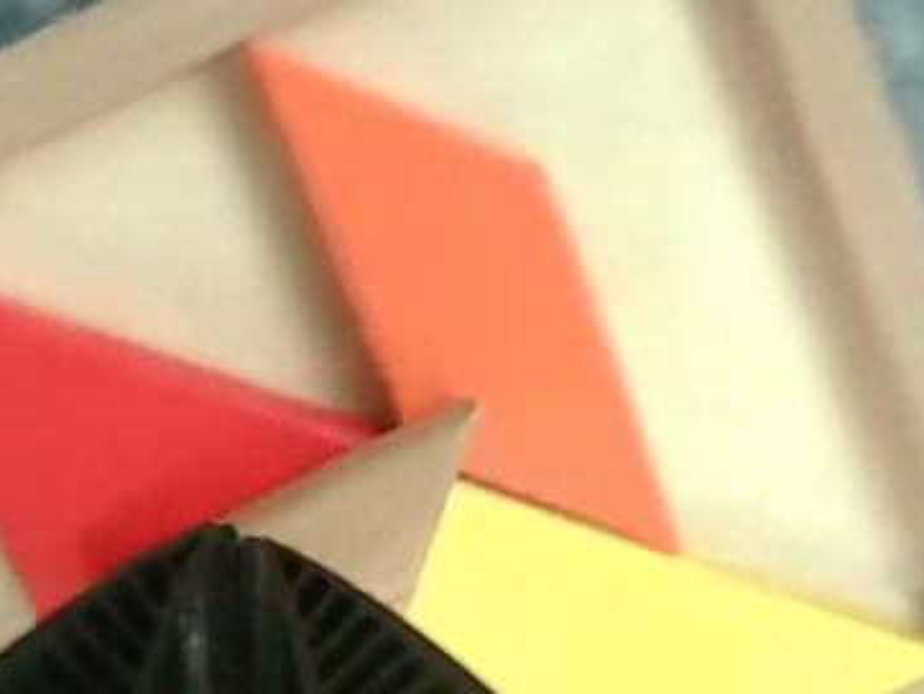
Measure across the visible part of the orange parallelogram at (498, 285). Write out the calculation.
Actual size ≈ 2.5 cm
Endpoints: (365, 341), (574, 254)
Size in pixels = sqrt((574 - 365)^2 + (341 - 254)^2) = 226 px
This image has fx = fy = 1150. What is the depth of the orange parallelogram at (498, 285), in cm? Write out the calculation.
Distance from the camera = focal length * actual size / size in pixels = 1150 * 2.5 / 226 = 12.7 cm
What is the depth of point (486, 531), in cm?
12.9
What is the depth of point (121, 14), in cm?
11.7
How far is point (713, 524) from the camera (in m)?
0.137
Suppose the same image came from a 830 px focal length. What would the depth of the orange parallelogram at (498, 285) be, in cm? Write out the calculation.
Distance from the camera = focal length * actual size / size in pixels = 830 * 2.5 / 226 = 9.2 cm
